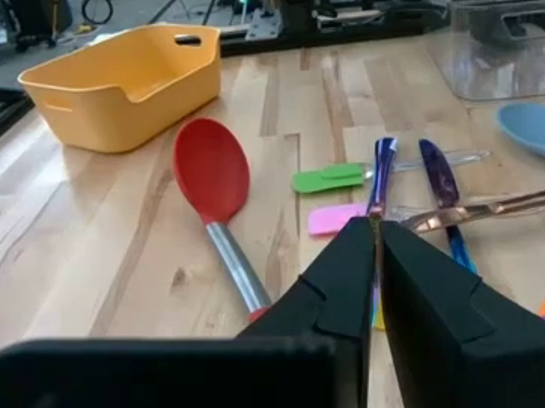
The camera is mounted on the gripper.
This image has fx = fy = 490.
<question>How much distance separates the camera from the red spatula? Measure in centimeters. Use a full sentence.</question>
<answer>Measured from the camera, the red spatula is 36.3 centimetres away.</answer>
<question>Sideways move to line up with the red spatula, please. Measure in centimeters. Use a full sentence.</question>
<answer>To line the gripper up with the red spatula, it needs to move 9.2 centimetres left.</answer>
